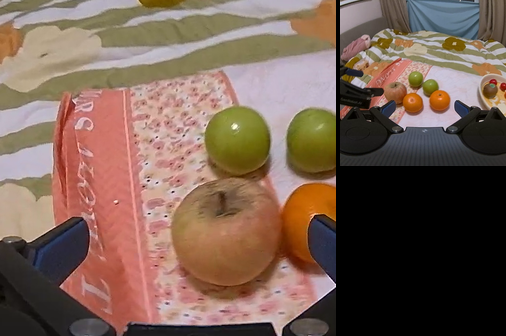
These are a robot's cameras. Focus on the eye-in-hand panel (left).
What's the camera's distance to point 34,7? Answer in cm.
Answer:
about 102.2 cm
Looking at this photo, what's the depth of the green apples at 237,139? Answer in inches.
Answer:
about 11.3 in
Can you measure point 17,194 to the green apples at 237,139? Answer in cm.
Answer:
about 44.8 cm
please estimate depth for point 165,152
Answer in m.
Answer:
about 0.343 m
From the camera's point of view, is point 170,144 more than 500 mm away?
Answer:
nope
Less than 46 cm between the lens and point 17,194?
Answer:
nope
